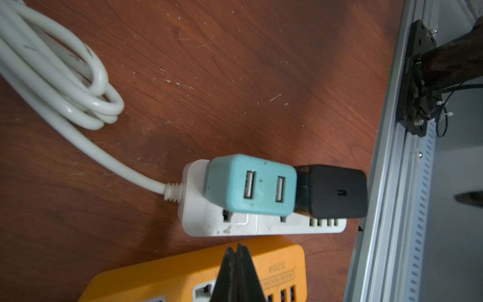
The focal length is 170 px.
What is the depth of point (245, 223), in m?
0.124
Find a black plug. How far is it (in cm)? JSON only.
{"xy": [331, 195], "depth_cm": 9.2}
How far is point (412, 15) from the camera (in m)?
0.313
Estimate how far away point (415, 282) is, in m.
0.258
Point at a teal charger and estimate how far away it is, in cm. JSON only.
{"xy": [249, 185], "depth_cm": 8.2}
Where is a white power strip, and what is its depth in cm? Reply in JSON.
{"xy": [200, 215], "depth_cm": 11.1}
